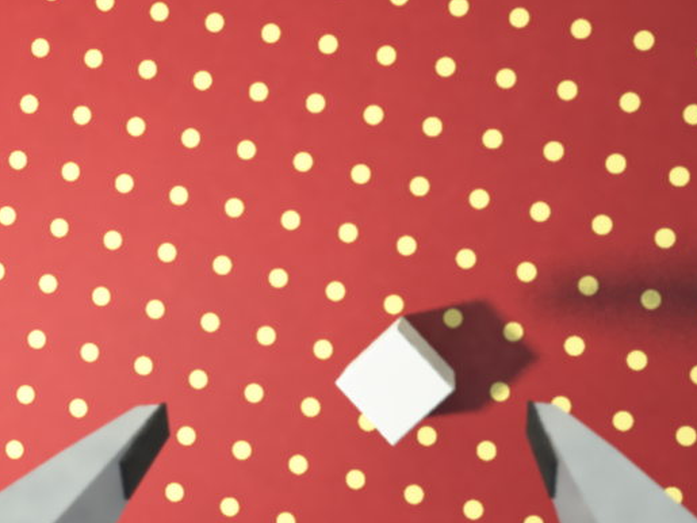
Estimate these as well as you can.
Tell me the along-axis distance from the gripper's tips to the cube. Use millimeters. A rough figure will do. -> 43 mm.
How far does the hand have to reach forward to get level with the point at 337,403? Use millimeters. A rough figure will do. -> 64 mm.
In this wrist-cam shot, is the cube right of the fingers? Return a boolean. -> True
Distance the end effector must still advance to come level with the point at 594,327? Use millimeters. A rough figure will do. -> 64 mm.
